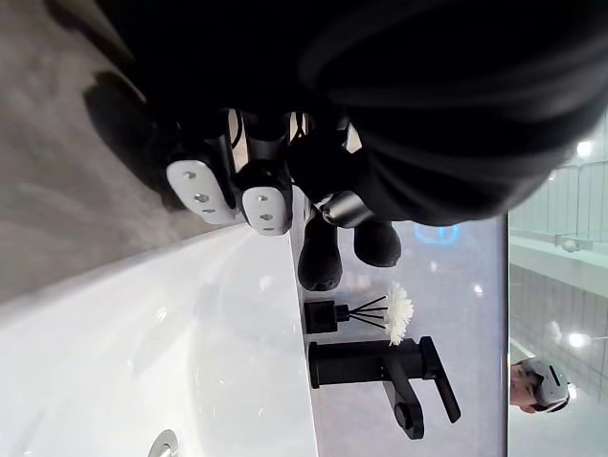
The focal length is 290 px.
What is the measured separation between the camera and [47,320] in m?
0.12

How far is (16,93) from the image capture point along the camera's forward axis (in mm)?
74

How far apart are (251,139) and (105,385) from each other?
0.600 ft

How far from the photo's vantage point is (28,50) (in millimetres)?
71

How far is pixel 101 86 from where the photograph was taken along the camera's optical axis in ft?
0.29

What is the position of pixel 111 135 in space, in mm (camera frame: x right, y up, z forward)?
(-61, 29, 96)

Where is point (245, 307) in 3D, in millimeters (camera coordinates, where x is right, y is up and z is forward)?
(-62, -85, 311)

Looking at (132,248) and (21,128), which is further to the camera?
(132,248)

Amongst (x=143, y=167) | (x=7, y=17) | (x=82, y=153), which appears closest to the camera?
(x=7, y=17)

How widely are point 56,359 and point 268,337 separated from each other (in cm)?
20.4

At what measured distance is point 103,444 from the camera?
0.17 meters

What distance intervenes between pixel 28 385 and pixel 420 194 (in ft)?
0.59

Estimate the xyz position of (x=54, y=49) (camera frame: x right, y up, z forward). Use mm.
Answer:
(-62, 44, 75)

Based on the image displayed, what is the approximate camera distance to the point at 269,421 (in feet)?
1.06

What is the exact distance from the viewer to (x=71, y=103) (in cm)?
8.3

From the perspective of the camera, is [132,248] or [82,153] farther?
[132,248]

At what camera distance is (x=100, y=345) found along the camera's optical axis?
0.540 ft

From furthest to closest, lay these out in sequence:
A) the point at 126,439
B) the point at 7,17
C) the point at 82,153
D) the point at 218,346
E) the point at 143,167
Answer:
1. the point at 218,346
2. the point at 126,439
3. the point at 143,167
4. the point at 82,153
5. the point at 7,17

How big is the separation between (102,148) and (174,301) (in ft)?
0.51

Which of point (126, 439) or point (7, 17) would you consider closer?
point (7, 17)

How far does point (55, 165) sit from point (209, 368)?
28.3 centimetres

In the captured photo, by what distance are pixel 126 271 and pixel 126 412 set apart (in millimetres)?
135

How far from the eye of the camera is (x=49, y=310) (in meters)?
0.12
